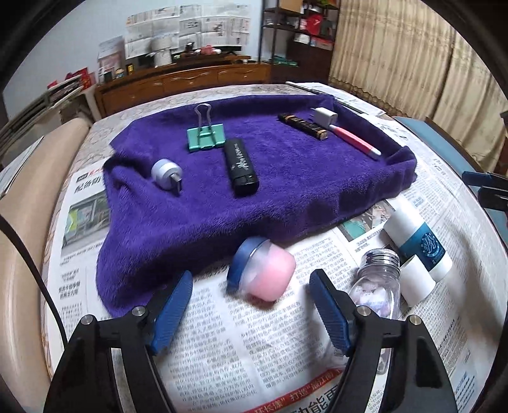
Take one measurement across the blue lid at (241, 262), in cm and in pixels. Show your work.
Real size ≈ 3.5 cm
Edges: (227, 287), (257, 236)
Size in pixels = sqrt((257 - 227)^2 + (287 - 236)^2) = 59 px
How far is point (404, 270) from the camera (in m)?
0.105
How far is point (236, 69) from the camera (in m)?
1.572
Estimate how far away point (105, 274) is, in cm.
8.9
